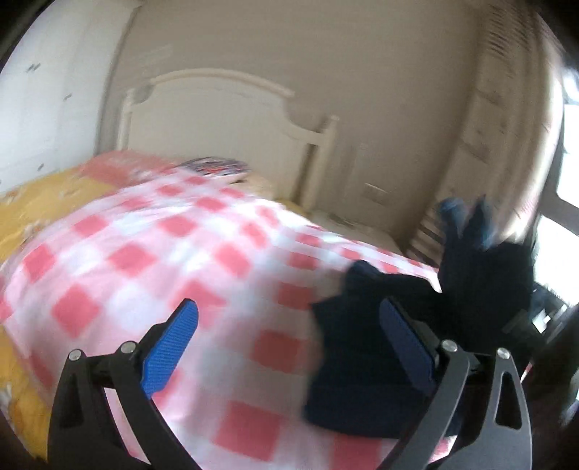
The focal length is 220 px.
Between the surface at (241, 218) and the pink-and-white checked blanket at (163, 253), the distance is 21 cm.
Seen from the camera, the pink-and-white checked blanket at (163, 253) lies at a depth of 29 cm.
Depth-wise, the surface at (148, 144) exceeds the surface at (207, 77) by 21 cm.
From where the picture was taken, the surface at (236, 59) is about 102 cm away.
The surface at (428, 347) and the surface at (236, 59) sit about 154 cm from each other.
From the viewpoint of this photo, the surface at (406, 210) is 129 cm away.
The camera's distance to the surface at (428, 347) comes out to 6 cm.
By my estimate, the surface at (423, 177) is 118 cm from the camera.
